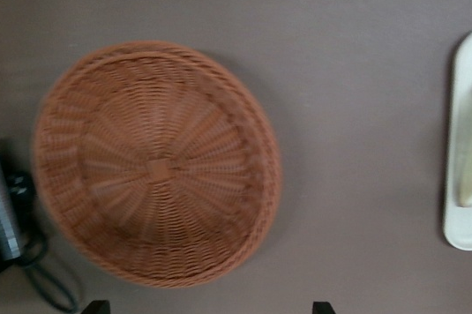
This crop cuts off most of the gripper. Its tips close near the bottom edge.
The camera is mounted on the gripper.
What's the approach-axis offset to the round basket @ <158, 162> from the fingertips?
11.4 in.
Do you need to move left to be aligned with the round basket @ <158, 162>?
Yes.
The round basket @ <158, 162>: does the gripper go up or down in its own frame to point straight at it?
Up.
